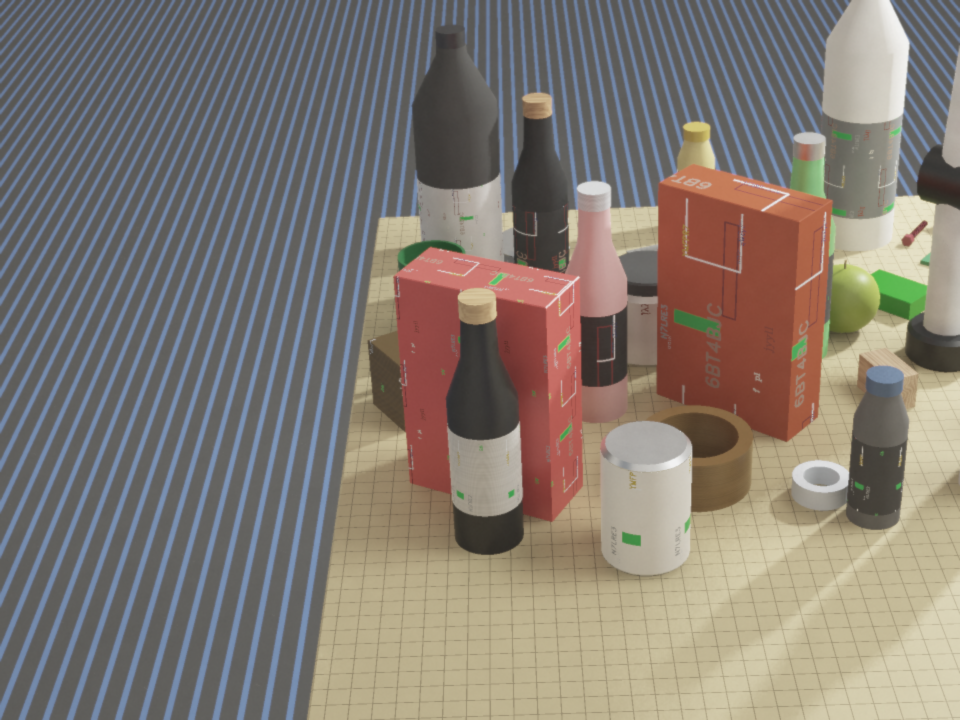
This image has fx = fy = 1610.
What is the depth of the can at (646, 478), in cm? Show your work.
Real size ≈ 12.6 cm
Edge pixels: (646, 421), (646, 575)
Size in pixels = 575 - 421 = 154 px
Depth = focal length · real size / size in pixels = 1610 · 12.6 / 154 = 131.7 cm
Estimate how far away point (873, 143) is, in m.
1.776
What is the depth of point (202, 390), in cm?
316.4
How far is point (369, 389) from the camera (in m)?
1.618
